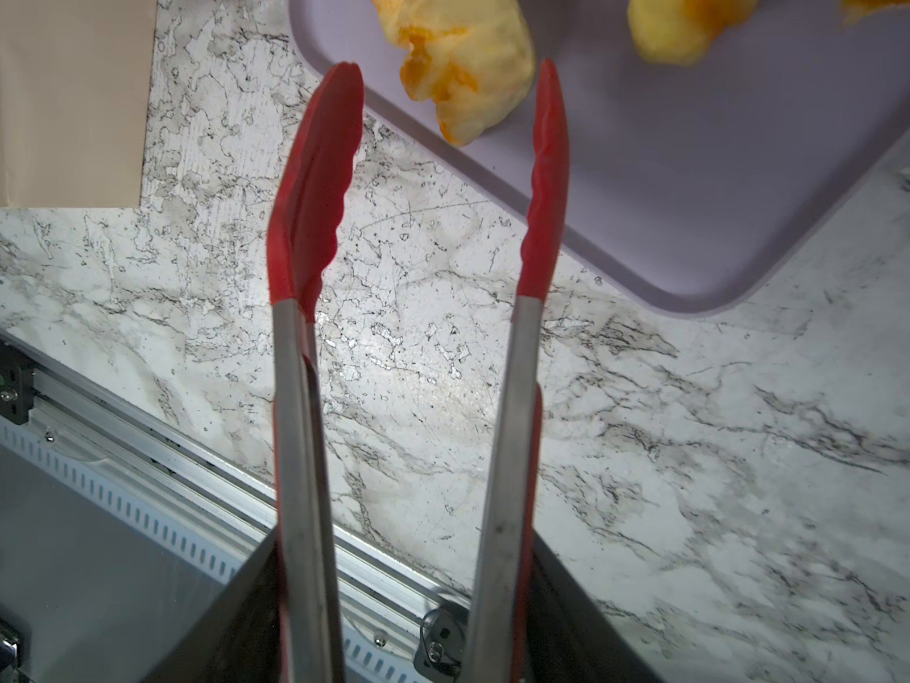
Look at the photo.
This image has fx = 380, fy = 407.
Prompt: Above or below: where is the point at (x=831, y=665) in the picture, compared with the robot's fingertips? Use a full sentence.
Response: The point at (x=831, y=665) appears below the robot's fingertips in the picture.

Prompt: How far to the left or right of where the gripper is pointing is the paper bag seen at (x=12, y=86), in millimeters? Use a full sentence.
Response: The arm's lateral step to align the jaws with the paper bag seen at (x=12, y=86) is 195 mm to the left.

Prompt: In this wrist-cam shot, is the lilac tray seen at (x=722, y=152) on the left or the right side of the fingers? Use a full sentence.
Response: To grasp the lilac tray seen at (x=722, y=152), the jaws have to slide right.

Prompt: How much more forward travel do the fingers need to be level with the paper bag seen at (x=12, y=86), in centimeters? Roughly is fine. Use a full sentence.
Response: Counting only the direction the gripper points, the paper bag seen at (x=12, y=86) is ahead of the jaw tips by 15 cm.

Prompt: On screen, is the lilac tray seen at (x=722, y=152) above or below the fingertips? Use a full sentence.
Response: The lilac tray seen at (x=722, y=152) appears above the fingertips in the camera image.

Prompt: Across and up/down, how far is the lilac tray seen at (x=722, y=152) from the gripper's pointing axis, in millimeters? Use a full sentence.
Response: The gripper should go 143 mm to the right and 78 mm up.

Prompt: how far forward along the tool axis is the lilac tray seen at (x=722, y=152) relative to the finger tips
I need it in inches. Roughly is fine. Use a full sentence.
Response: To be level with the lilac tray seen at (x=722, y=152), the gripper must still advance 5 in.

